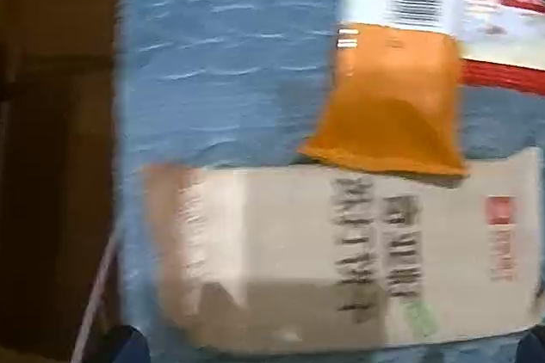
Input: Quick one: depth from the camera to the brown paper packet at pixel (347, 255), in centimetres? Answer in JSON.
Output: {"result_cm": 16.0}
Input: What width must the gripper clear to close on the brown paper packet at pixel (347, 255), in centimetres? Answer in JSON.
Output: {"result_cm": 5.7}
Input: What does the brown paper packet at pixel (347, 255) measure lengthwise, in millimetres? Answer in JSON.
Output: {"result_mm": 126}
